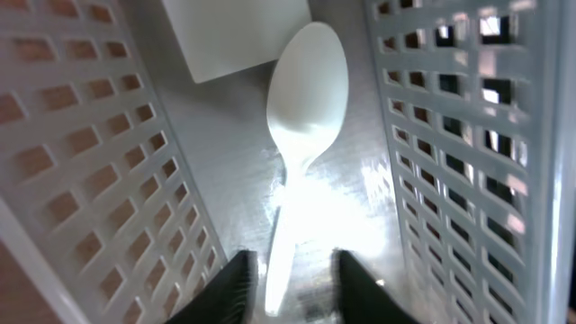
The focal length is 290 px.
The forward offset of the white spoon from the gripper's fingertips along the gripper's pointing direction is 73 millimeters.
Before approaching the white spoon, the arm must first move 10 millimeters to the right and 44 millimeters up.
